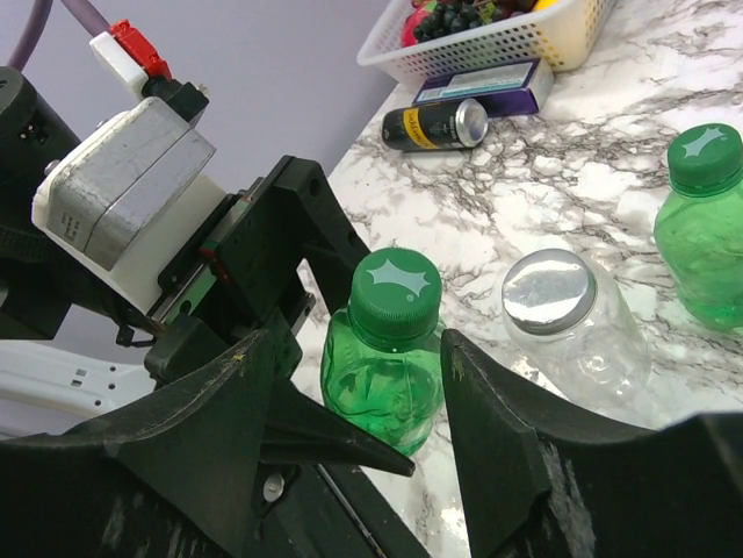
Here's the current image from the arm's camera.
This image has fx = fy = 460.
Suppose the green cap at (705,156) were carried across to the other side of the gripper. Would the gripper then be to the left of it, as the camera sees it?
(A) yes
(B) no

B

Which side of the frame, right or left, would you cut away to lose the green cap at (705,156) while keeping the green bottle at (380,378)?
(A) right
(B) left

A

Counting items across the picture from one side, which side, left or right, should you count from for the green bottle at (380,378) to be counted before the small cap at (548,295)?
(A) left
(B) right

A

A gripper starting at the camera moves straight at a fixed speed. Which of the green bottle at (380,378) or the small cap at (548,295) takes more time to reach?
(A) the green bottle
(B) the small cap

B

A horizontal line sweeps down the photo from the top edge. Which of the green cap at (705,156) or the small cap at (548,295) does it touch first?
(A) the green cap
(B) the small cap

A

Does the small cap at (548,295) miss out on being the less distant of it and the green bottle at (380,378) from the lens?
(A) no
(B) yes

B

